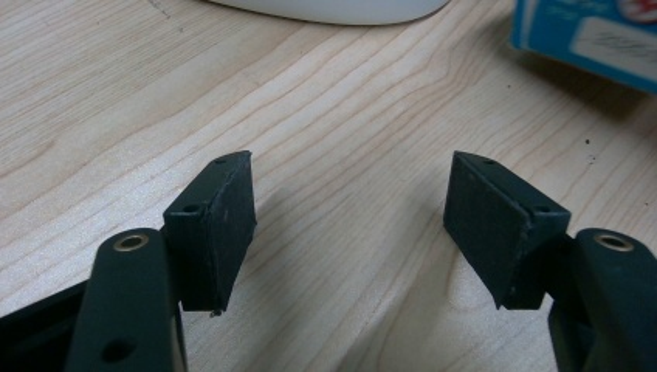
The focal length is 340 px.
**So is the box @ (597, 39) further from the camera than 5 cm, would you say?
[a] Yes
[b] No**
[a] Yes

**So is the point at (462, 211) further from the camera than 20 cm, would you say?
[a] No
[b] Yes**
[a] No

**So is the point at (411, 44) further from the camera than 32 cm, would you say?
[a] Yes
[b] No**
[b] No

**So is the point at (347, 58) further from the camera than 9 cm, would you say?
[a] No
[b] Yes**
[b] Yes

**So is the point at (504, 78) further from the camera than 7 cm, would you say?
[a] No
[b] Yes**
[b] Yes

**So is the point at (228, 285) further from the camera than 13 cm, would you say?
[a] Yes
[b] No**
[b] No

